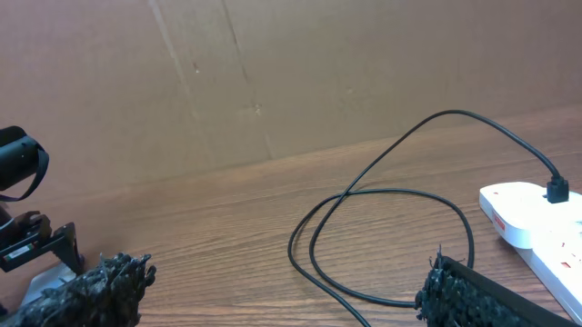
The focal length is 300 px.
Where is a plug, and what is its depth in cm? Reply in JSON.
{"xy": [558, 189], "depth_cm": 25.6}
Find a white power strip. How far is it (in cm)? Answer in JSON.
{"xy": [538, 225], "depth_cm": 25.6}
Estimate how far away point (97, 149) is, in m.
0.723
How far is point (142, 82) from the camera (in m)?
0.631
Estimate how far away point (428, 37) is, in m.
0.524
